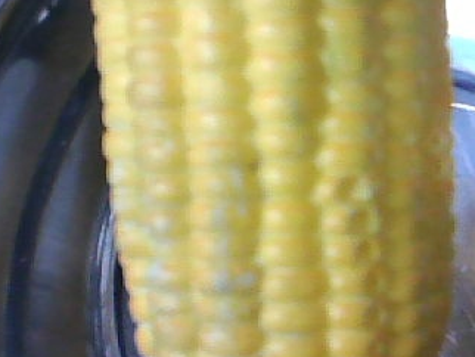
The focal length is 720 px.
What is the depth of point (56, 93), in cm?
21.1
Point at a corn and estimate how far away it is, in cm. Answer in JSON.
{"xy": [275, 176], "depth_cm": 7.4}
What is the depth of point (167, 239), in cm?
7.9
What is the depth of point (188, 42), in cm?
7.5
